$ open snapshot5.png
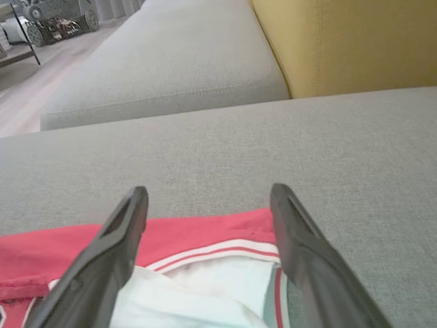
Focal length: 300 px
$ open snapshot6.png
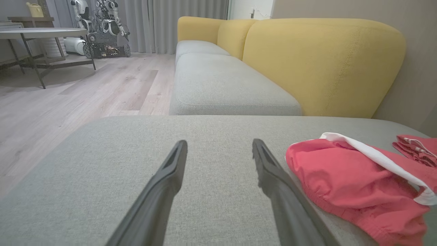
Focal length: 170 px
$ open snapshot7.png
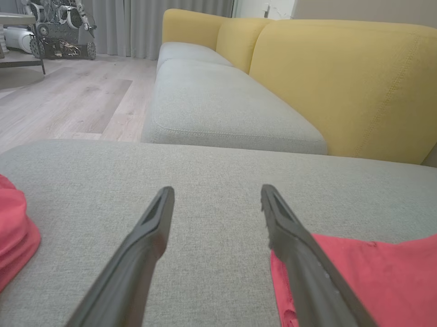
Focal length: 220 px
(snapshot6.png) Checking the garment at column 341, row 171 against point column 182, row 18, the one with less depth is the garment at column 341, row 171.
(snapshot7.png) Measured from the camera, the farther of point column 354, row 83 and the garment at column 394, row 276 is point column 354, row 83.
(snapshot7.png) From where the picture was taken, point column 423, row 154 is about 70.3 centimetres away.
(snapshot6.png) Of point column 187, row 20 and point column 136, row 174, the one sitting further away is point column 187, row 20.
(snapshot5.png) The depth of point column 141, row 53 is 76.2 centimetres.
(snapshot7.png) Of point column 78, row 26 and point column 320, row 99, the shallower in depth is point column 320, row 99.
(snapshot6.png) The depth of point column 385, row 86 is 65.5 centimetres.
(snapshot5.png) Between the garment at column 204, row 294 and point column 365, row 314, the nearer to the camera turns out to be point column 365, row 314.
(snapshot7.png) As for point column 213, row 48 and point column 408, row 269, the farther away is point column 213, row 48.
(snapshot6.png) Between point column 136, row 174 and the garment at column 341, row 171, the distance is 30.5 centimetres.
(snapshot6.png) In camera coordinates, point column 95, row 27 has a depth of 271.3 centimetres.
